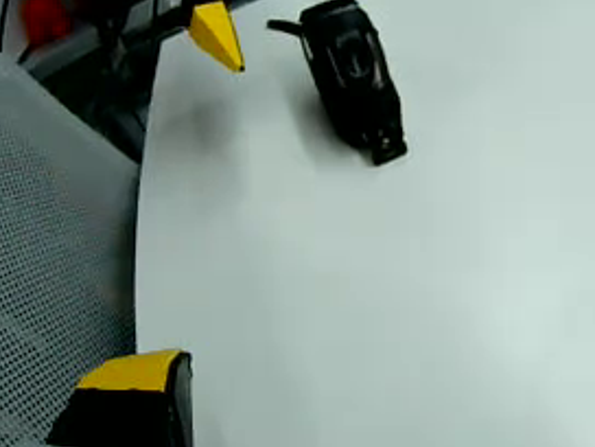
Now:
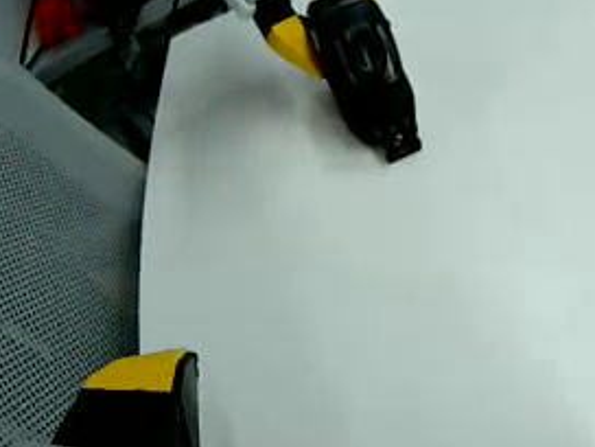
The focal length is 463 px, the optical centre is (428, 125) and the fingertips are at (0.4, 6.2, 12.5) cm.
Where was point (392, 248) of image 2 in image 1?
[379, 247]
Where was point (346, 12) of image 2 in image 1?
[338, 20]
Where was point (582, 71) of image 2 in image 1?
[564, 78]
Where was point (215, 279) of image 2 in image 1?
[209, 275]
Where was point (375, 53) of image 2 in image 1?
[364, 60]
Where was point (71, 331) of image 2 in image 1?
[68, 326]
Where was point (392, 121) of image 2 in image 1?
[379, 125]
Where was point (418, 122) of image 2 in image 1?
[404, 127]
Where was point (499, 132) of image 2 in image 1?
[483, 137]
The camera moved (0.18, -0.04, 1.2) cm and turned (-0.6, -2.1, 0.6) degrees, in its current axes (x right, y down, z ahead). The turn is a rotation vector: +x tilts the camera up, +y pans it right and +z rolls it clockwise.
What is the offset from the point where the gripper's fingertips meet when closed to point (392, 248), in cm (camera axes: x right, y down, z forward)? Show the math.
Same point in image 1: (379, 247)
Lens distortion: small
Corrected for the turn = (379, 247) rotated by (0.6, 2.1, -0.6) degrees = (397, 242)
Disparity in y = 242 - 248 = -6 px, too small to triangulate
Depth by eye ≈ 22.7 cm
Right of the camera ≈ -1.8 cm
Down from the camera ≈ 6.2 cm
Offset = (right, down, depth) - fingertips = (-1.8, 6.2, 22.7) - (0.4, 6.2, 12.5) = (-2.2, 0.0, 10.2) cm
Between the fingers? no
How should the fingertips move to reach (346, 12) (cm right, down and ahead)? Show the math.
Same point in image 1: (338, 20)
Lens distortion: small
Corrected for the turn = (338, 20) rotated by (0.6, 2.1, -0.6) degrees = (354, 16)
Disparity in x = 354 - 346 = 8 px, too small to triangulate
Depth by eye ≈ 28.3 cm
Right of the camera ≈ -5.2 cm
Down from the camera ≈ -7.2 cm
Offset = (right, down, depth) - fingertips = (-5.2, -7.2, 28.3) - (0.4, 6.2, 12.5) = (-5.6, -13.4, 15.8) cm
Between the fingers? no
